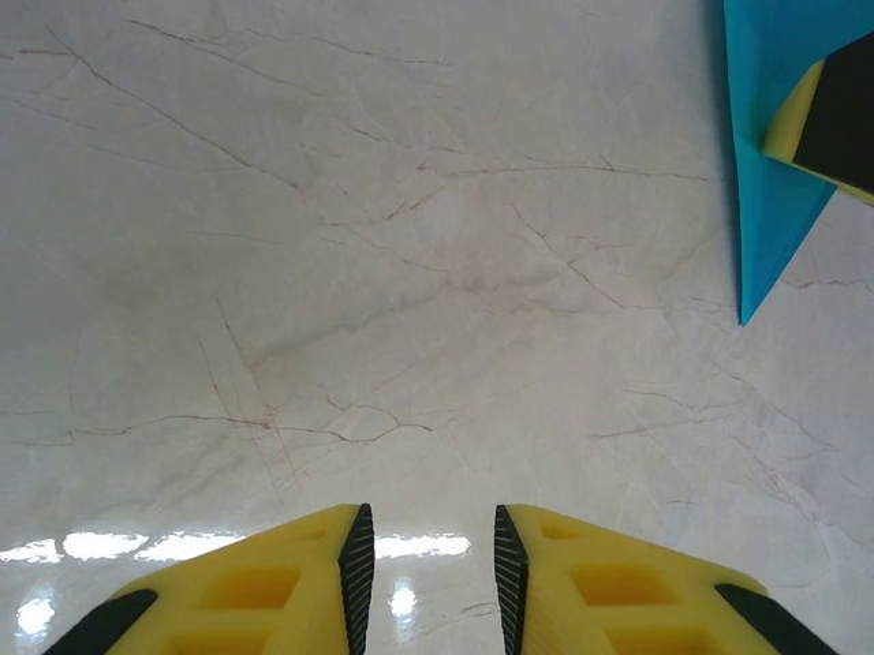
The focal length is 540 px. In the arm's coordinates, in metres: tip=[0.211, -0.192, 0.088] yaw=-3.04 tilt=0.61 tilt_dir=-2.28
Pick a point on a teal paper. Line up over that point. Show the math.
Teal paper: pixel (774, 37)
Where the gripper would land: (320, 438)
Error right in the image ≈ 0.186 m
Error up in the image ≈ 0.147 m
Image right, in the arm's axes = (cos(yaw), sin(yaw)) = (cos(-3.04), sin(-3.04)) = (-0.995, -0.101)
Image up, in the arm's axes = (-sin(yaw), cos(yaw)) = (0.101, -0.995)
Move = error right × image right + error up × image up = 0.186 × (-0.995, -0.101) + 0.147 × (0.101, -0.995) = (-0.170, -0.165) m
New position = tip + move = (0.211, -0.192) + (-0.170, -0.165) = (0.041, -0.357) m
Distance to move = √((-0.170)² + (-0.165)²) = 0.237 m
Lined up before the move (within 0.02 m)? 0.237 ≥ 0.02, so no
